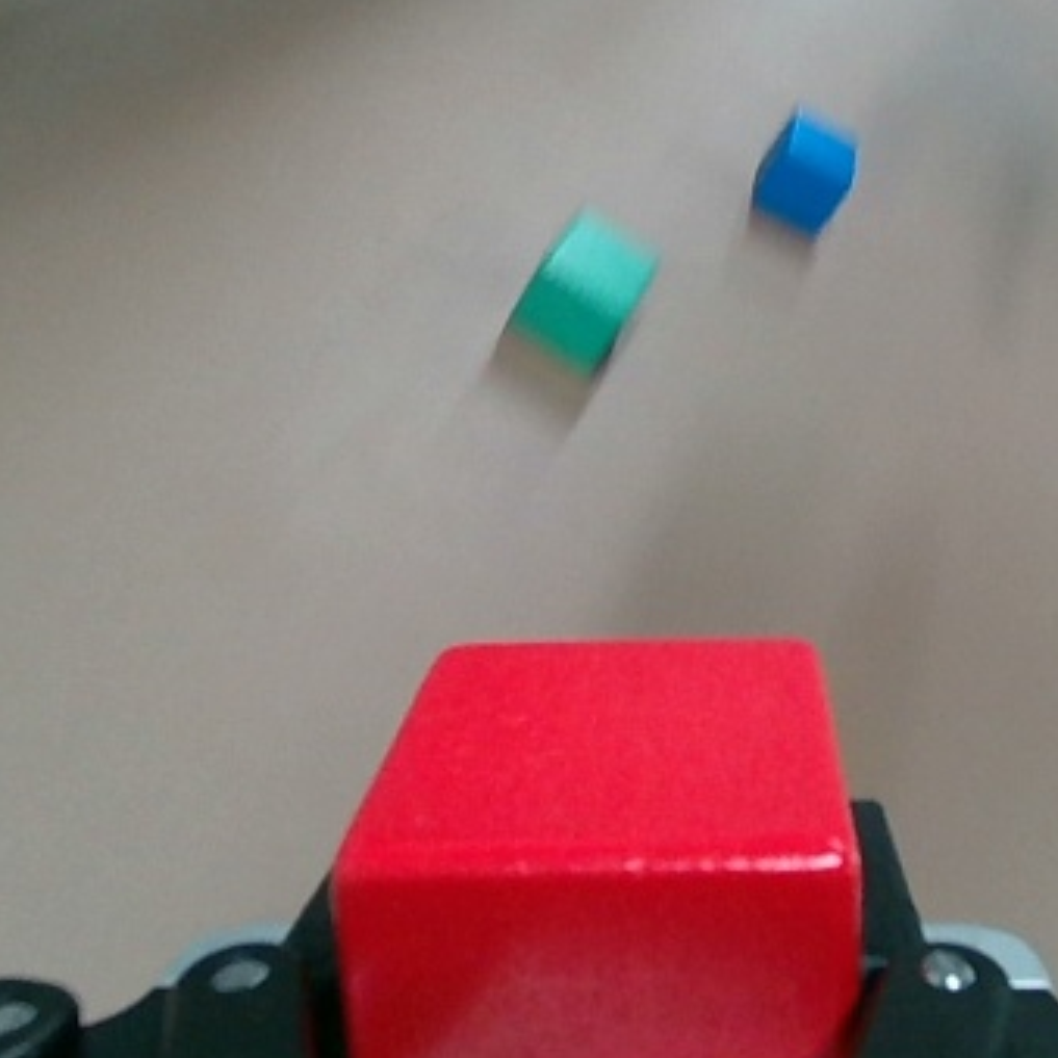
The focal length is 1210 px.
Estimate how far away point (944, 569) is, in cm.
65.5
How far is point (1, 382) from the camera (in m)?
0.458
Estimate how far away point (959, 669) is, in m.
0.612
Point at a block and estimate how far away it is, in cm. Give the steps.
Position in the image: (597, 884)
Edges: (332, 891), (859, 891)
Apparent size = 859 - 332 = 527 px
Actual size: about 4.9 cm
Distance from the camera = focal length * actual size / apparent size = 1210 * 4.9 / 527 = 11.3 cm
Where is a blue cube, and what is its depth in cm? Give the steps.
Position in the image: (803, 182)
Edges: (785, 219), (831, 127)
Apparent size = sqrt((831 - 785)^2 + (219 - 127)^2) = 103 px
Actual size: about 6.5 cm
Distance from the camera = focal length * actual size / apparent size = 1210 * 6.5 / 103 = 76.4 cm
